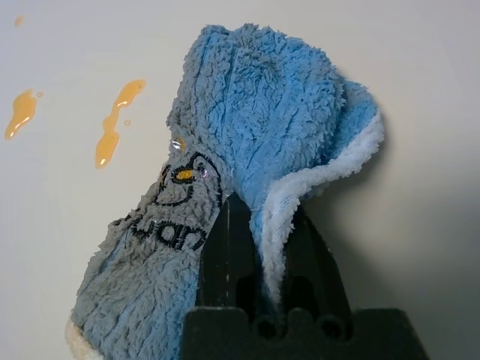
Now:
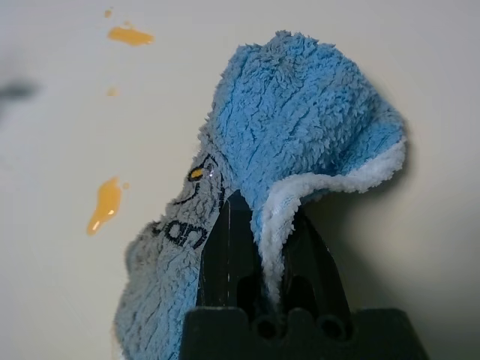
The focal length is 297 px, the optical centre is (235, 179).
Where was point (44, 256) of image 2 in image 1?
out of view
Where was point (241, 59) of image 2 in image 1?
moved
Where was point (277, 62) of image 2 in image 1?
moved
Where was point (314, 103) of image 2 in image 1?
moved
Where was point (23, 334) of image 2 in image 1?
out of view
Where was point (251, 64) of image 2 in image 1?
moved
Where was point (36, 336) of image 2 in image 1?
out of view
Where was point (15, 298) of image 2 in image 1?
out of view
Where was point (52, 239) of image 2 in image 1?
out of view
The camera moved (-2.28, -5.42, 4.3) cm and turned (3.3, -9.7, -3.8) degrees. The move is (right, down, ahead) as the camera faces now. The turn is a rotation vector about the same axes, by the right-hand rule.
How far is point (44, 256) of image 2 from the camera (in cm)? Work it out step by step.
Same point in image 1: out of view, so can't triangulate
Depth ≈ 19.9 cm
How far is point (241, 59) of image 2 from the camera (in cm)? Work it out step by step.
Same point in image 1: it moved, so can't triangulate
Depth ≈ 12.0 cm
